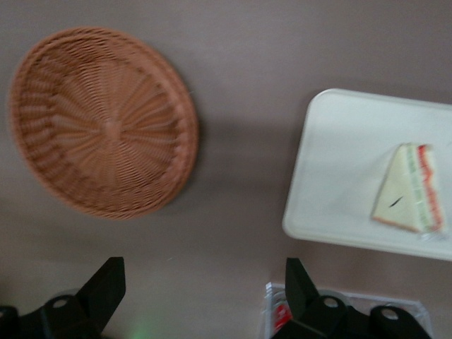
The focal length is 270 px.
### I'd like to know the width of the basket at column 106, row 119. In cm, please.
28.9 cm

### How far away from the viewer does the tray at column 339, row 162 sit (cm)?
46.4 cm

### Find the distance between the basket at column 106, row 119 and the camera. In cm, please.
45.2 cm

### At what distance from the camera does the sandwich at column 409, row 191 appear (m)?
0.413 m

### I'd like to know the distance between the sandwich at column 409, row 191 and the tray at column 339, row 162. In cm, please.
11.1 cm

